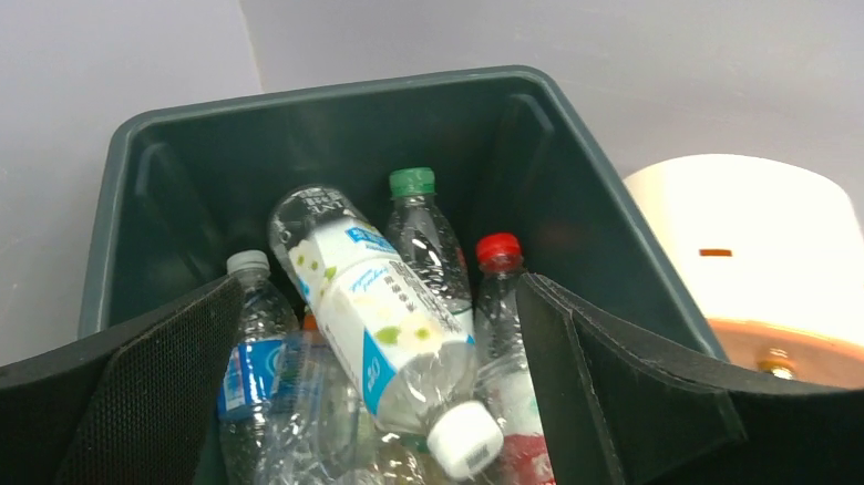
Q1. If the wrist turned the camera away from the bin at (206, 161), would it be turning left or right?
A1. right

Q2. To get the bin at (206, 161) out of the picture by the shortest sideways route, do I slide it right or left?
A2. left

